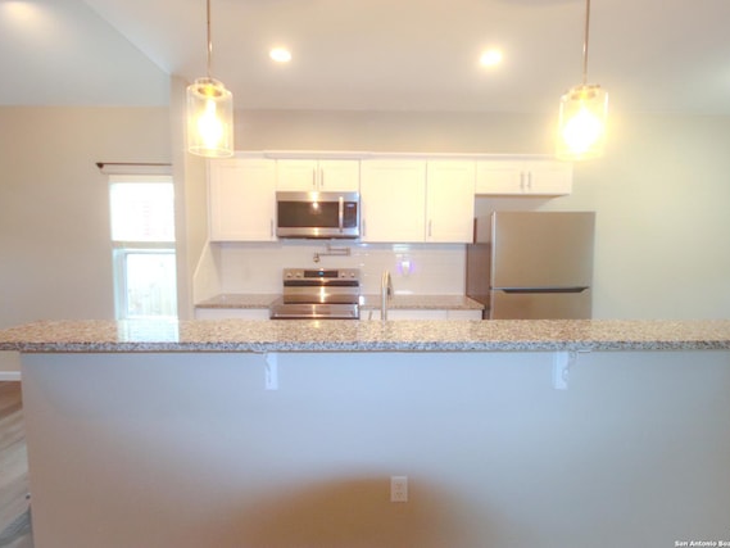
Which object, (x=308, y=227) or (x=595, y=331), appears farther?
(x=308, y=227)

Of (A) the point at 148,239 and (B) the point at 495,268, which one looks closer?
(B) the point at 495,268

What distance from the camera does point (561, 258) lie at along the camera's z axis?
2.62 metres

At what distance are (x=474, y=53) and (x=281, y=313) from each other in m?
2.36

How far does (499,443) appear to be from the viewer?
4.18ft

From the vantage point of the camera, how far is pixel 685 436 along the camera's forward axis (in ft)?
4.22

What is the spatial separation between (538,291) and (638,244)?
148 centimetres

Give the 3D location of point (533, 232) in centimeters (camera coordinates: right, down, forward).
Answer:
(134, -33, 260)

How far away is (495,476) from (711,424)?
89 cm

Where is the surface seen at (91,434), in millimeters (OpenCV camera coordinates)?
(-1033, 607, 1297)

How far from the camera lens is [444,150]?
3175 millimetres

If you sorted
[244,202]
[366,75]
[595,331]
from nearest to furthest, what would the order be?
[595,331], [366,75], [244,202]

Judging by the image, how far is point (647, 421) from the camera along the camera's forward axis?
1.27m

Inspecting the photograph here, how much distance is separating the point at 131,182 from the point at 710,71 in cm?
492

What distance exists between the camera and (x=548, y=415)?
50.0 inches

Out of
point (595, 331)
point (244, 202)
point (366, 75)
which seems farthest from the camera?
point (244, 202)

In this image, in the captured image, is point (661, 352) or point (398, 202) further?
point (398, 202)

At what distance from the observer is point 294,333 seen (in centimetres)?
116

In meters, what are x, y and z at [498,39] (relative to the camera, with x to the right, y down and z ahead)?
(0.84, -1.48, 2.08)

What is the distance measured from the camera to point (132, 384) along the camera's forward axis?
128cm

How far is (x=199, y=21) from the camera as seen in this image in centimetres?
197

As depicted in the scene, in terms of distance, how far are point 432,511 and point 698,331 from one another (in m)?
1.20

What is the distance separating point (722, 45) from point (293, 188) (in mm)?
3155
